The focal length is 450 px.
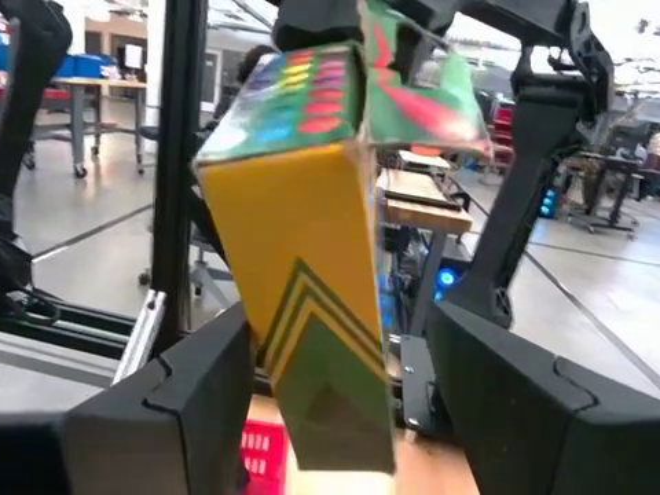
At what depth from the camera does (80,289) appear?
7.572 ft

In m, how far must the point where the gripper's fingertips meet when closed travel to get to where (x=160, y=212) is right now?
0.426

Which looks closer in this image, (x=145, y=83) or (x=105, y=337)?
(x=105, y=337)

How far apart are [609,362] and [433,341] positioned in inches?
118.77

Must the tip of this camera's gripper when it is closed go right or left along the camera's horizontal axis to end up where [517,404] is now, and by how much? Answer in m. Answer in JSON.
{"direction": "right", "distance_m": 0.025}

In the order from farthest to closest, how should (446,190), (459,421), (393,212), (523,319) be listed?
(523,319), (446,190), (393,212), (459,421)

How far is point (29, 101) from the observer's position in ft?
1.709

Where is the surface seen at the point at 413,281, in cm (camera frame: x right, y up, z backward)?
(46.7, -19.0, -256.4)

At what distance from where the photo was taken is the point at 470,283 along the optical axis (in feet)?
1.655

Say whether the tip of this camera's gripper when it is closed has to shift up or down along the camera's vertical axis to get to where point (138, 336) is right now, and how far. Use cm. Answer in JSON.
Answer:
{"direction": "down", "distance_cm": 8.1}

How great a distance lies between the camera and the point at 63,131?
14.429 ft

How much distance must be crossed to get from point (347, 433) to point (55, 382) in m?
1.951

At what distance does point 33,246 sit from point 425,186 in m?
2.401

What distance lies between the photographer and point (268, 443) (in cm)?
41.2

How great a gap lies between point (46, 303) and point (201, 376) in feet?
2.116

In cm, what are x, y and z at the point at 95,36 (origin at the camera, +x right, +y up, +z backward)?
(-262.7, 236.6, -481.8)

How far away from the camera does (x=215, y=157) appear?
70mm

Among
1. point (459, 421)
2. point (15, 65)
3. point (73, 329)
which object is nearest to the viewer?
point (459, 421)

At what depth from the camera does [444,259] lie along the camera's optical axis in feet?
7.089

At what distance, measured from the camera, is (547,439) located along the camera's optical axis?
0.065 meters

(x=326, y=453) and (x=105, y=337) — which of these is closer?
(x=326, y=453)

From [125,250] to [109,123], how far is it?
2.942m

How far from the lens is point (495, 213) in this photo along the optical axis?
493mm

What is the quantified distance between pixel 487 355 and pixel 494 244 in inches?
17.29

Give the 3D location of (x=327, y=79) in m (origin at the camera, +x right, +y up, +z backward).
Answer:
(-0.001, 0.035, -0.093)

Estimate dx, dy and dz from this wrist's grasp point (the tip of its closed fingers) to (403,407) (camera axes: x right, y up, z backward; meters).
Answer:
(0.081, -0.170, -0.421)

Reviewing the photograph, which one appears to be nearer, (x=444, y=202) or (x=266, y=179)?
(x=266, y=179)
